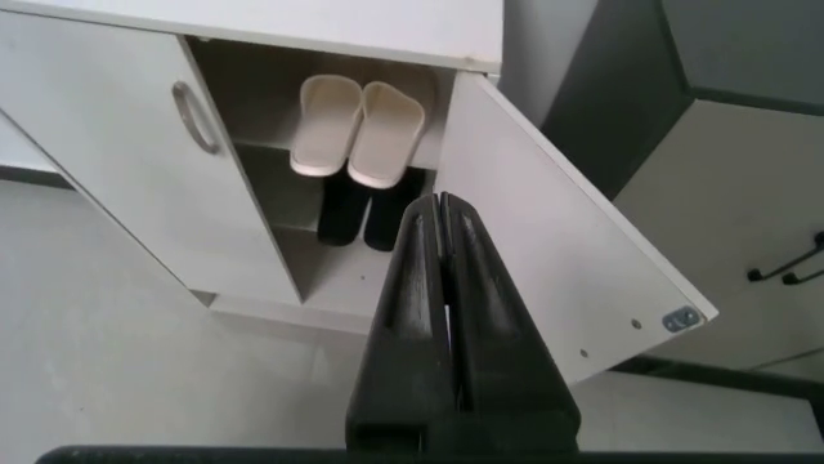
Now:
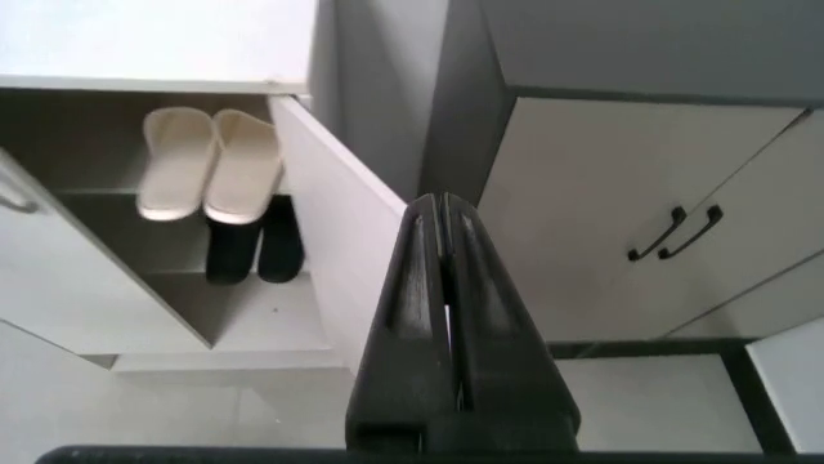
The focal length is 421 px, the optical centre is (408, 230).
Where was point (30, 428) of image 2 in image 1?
[136, 347]
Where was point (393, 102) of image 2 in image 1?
[522, 91]
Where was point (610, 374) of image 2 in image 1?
[683, 398]
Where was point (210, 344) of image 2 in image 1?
[302, 300]
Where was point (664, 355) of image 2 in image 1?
[746, 389]
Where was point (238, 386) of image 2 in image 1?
[315, 343]
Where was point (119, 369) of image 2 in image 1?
[215, 308]
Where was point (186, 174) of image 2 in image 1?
[330, 137]
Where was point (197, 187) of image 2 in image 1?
[342, 150]
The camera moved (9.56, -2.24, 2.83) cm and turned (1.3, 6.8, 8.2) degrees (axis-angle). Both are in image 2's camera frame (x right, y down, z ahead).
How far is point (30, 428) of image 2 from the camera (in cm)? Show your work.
Match in image 1: (136, 347)
Lens distortion: small
With the camera's turn undone = (136, 347) rotated by (-1.3, -6.8, -8.2) degrees = (79, 413)
Shift in x = 79 − 30 = 49 px
Pixels from centre = 79 − 408 = -329 px
Depth = (focal length × move right − pixels from centre × move ahead) ÷ shift = (421 × 9.56 − (-329) × 2.83) ÷ 49 = (4024.76 − (-931.07)) ÷ 49 = 4955.83 ÷ 49 = 101.1 cm
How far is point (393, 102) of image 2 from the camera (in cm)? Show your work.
Match in image 1: (522, 91)
Lens distortion: small
With the camera's turn undone = (522, 91) rotated by (-1.3, -6.8, -8.2) degrees = (450, 94)
Shift in x = 450 − 393 = 57 px
Pixels from centre = 450 − 408 = 42 px
Depth = (focal length × move right − pixels from centre × move ahead) ÷ shift = (421 × 9.56 − 42 × 2.83) ÷ 57 = (4024.76 − 118.86) ÷ 57 = 3905.9 ÷ 57 = 68.5 cm
